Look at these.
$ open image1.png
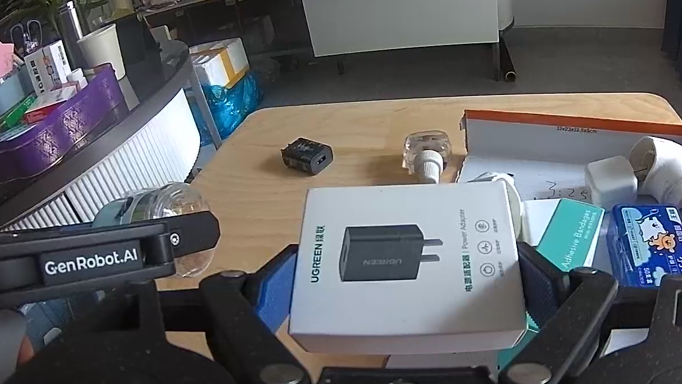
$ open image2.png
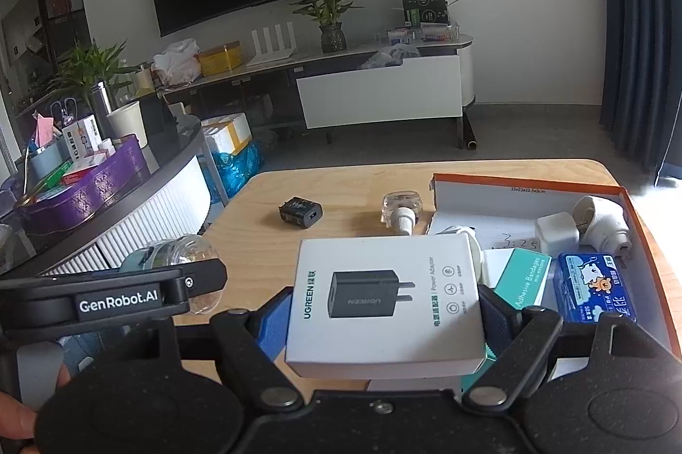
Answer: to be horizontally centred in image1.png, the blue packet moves left.
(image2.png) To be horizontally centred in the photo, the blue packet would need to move left.
